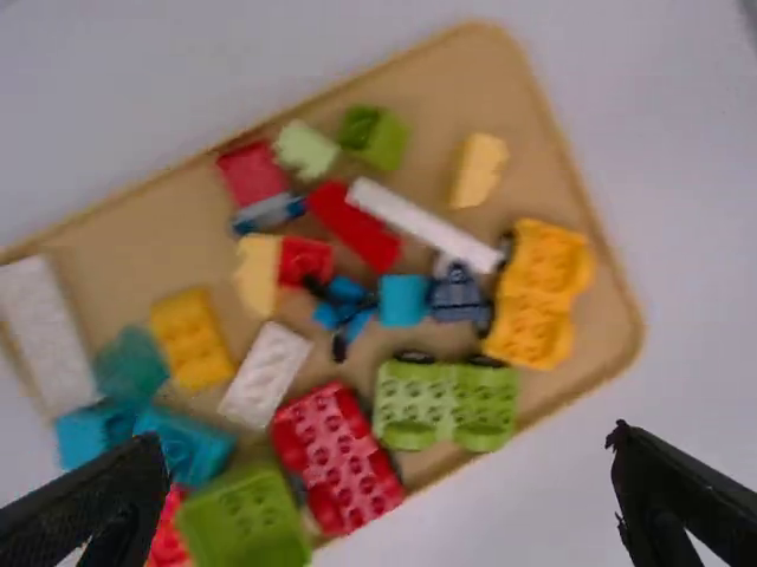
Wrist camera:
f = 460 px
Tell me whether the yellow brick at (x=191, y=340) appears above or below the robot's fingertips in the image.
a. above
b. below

a

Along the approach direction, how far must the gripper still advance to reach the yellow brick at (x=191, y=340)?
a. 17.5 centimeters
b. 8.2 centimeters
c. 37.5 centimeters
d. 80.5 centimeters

a

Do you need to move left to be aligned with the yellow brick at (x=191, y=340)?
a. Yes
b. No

a

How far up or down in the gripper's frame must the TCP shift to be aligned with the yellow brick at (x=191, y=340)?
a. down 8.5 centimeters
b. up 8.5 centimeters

a

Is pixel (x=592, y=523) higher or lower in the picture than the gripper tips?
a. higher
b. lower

b

